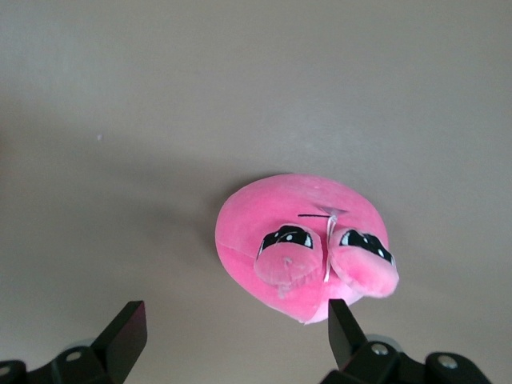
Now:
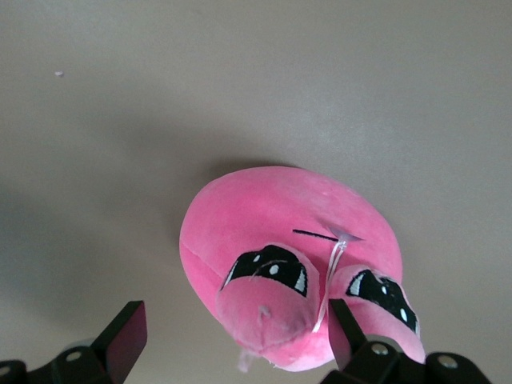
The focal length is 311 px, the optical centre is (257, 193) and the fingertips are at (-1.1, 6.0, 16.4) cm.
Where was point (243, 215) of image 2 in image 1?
[261, 212]
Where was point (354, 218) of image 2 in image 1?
[340, 200]
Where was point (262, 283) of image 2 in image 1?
[283, 245]
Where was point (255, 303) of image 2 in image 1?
[281, 257]
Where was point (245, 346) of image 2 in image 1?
[279, 285]
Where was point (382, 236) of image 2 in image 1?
[364, 210]
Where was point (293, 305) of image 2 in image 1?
[305, 254]
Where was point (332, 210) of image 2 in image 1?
[323, 198]
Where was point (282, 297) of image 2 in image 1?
[297, 250]
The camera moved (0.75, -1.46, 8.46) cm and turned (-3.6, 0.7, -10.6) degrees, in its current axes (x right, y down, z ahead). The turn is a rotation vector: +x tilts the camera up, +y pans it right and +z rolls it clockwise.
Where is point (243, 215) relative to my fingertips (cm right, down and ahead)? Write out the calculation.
Same point in image 1: (261, 212)
Lens distortion: small
Corrected for the turn = (261, 212) rotated by (3.6, -0.7, 10.6) degrees = (255, 193)
Disparity in y = 193 - 215 = -22 px
Pixels from centre = 193 - 193 = 0 px
Depth = (focal length · move down - pixels from centre · move ahead) / disparity = (311 · (-1.46) - 0 · 8.46) / (-22) = (-454.06 - 0) / (-22) = -454.06 / (-22) = 20.6 cm
Right of the camera = (x - centre x) · depth / focal length = (243 - 257) · 20.6 / 311 = -0.9 cm
Down from the camera = (y - centre y) · depth / focal length = (215 - 193) · 20.6 / 311 = 1.5 cm
Offset = (right, down, depth) - fingertips = (-0.9, 1.5, 20.6) - (-1.1, 6.0, 16.4) = (0.2, -4.5, 4.2) cm
Between the fingers? no
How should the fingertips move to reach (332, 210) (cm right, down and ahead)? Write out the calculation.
Same point in image 1: (323, 198)
Lens distortion: small
Corrected for the turn = (323, 198) rotated by (3.6, -0.7, 10.6) degrees = (319, 190)
Disparity in y = 190 - 210 = -20 px
Pixels from centre = 190 - 193 = -3 px
Depth = (focal length · move down - pixels from centre · move ahead) / disparity = (311 · (-1.46) - (-3) · 8.46) / (-20) = (-454.06 - (-25.38)) / (-20) = -428.68 / (-20) = 21.4 cm
Right of the camera = (x - centre x) · depth / focal length = (332 - 257) · 21.4 / 311 = 5.2 cm
Down from the camera = (y - centre y) · depth / focal length = (210 - 193) · 21.4 / 311 = 1.2 cm
Offset = (right, down, depth) - fingertips = (5.2, 1.2, 21.4) - (-1.1, 6.0, 16.4) = (6.3, -4.8, 5.0) cm
Between the fingers? no
